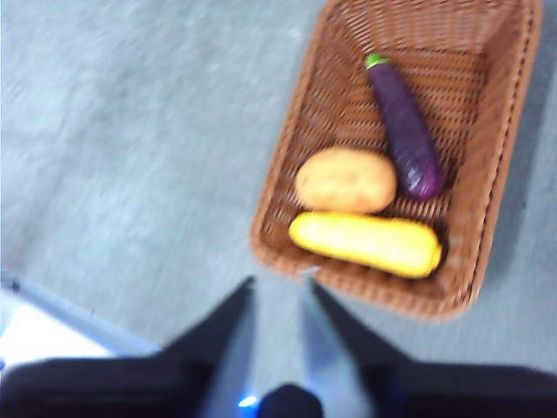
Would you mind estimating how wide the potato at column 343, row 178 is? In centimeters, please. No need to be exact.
5cm
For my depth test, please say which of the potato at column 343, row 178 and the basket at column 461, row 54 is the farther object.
The basket
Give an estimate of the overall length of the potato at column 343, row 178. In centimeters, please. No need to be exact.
9cm
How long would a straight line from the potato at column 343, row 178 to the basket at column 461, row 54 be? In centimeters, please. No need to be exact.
18cm
